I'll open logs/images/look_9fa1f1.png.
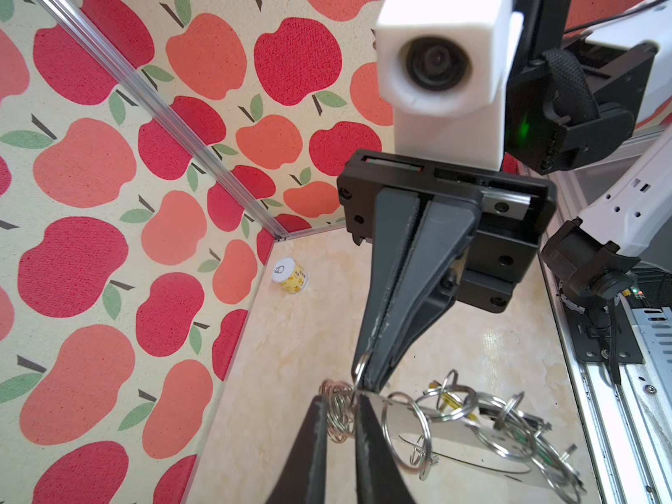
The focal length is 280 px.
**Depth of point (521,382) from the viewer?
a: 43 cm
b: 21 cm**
a: 43 cm

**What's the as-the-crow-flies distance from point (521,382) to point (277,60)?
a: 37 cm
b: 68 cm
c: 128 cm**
b: 68 cm

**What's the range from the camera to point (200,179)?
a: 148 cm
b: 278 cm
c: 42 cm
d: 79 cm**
d: 79 cm

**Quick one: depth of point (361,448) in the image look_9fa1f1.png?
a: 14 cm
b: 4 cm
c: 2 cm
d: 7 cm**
d: 7 cm

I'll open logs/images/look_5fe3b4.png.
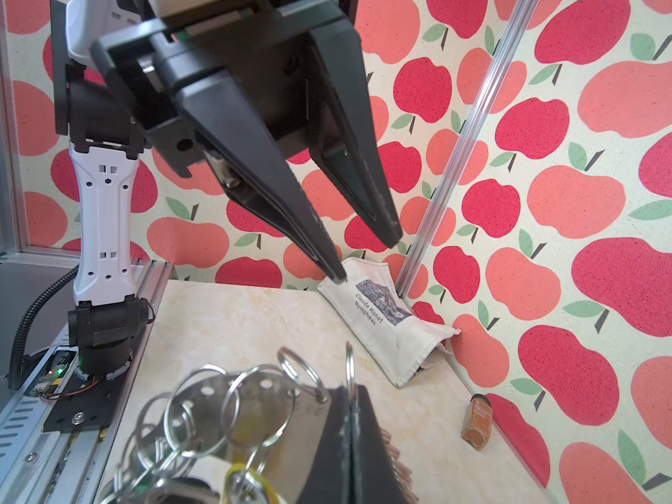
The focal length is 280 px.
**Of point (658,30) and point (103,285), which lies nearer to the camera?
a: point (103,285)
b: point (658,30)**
a: point (103,285)

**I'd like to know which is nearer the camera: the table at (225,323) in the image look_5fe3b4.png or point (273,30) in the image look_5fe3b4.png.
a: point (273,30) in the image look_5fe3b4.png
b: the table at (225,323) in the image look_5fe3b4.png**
a: point (273,30) in the image look_5fe3b4.png

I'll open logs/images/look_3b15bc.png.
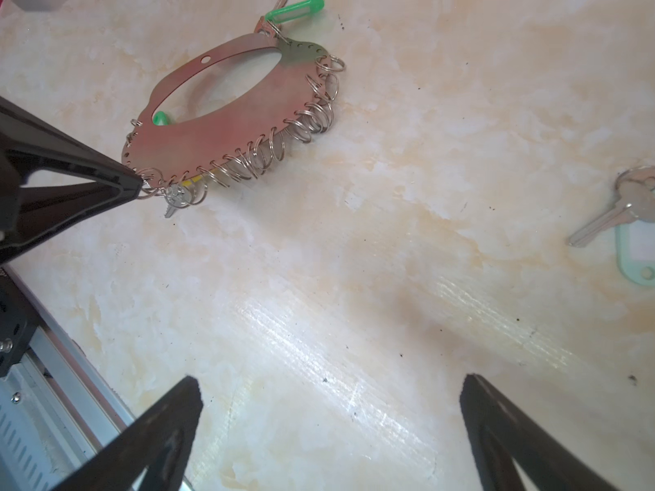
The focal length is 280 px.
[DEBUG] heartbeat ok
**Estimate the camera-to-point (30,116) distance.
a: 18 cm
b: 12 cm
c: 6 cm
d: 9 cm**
b: 12 cm

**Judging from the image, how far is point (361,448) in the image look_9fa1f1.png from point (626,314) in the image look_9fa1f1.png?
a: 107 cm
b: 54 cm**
b: 54 cm

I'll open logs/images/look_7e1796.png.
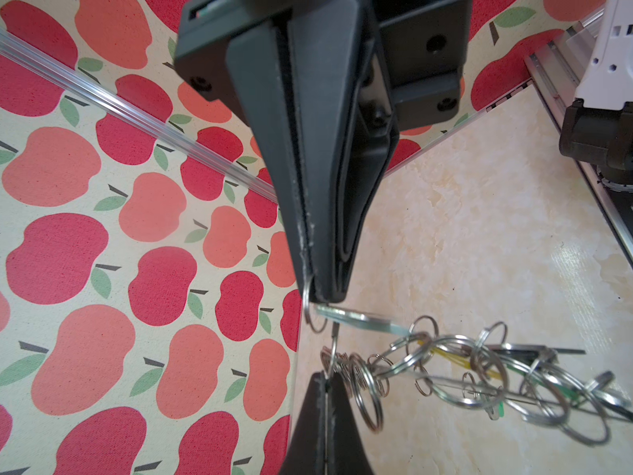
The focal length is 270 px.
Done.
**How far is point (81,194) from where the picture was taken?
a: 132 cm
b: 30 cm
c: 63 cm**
c: 63 cm

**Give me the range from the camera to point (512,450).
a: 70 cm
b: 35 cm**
b: 35 cm

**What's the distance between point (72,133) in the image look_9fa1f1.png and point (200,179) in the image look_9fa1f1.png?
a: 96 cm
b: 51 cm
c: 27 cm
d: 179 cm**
c: 27 cm

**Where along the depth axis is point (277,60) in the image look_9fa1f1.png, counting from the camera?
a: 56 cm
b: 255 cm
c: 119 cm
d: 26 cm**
a: 56 cm

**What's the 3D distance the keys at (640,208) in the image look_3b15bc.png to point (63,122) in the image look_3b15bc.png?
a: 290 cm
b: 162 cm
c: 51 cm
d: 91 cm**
c: 51 cm

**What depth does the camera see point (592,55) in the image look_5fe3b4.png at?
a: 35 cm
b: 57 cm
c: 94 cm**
b: 57 cm

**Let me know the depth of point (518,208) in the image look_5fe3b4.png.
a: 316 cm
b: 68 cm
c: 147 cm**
b: 68 cm

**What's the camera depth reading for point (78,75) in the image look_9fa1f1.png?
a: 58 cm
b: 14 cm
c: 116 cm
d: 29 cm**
a: 58 cm

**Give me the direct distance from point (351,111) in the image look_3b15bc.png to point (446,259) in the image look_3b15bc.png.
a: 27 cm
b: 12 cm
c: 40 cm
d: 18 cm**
b: 12 cm

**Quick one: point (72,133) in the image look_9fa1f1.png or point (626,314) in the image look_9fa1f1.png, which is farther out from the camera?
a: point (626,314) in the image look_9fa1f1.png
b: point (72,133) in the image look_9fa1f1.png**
b: point (72,133) in the image look_9fa1f1.png

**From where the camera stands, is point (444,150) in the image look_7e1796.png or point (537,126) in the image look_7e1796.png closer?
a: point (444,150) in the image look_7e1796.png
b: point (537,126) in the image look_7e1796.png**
b: point (537,126) in the image look_7e1796.png

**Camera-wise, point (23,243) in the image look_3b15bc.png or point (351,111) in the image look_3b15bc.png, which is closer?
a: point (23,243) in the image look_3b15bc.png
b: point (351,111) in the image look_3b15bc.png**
a: point (23,243) in the image look_3b15bc.png

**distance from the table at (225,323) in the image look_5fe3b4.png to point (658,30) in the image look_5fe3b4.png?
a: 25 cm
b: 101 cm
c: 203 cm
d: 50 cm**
b: 101 cm

